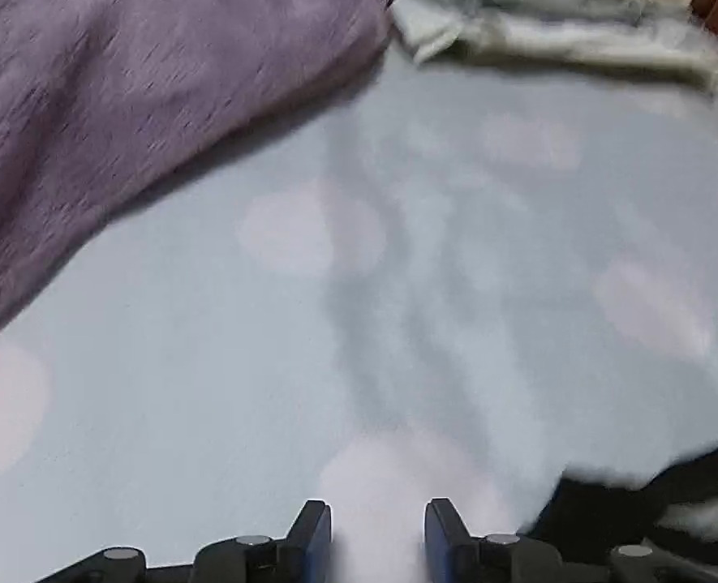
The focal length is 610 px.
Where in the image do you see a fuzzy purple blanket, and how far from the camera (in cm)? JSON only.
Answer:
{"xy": [122, 96], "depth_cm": 27.9}

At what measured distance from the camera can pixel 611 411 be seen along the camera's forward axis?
9.50 inches

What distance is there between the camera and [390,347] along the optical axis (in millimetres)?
253

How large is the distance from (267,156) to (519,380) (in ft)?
0.625

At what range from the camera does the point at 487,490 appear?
21.0 centimetres

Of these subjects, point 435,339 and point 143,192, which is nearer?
point 435,339

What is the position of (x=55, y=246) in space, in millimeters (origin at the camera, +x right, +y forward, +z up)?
(-143, 261, 25)

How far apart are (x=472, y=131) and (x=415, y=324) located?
18.1 centimetres

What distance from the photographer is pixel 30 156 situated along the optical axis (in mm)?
243

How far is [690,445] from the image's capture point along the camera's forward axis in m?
0.232

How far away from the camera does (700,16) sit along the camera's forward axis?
531 millimetres

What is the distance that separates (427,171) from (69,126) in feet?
0.651

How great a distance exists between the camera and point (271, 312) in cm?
26.0

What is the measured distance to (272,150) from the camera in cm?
34.5

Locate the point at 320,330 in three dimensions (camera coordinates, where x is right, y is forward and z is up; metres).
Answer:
(-0.016, 0.255, -0.016)

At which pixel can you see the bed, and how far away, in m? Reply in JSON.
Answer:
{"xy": [298, 332], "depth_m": 0.254}

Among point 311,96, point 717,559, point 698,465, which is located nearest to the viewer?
point 717,559

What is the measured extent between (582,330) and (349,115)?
0.206m

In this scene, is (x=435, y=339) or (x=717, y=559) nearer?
(x=717, y=559)
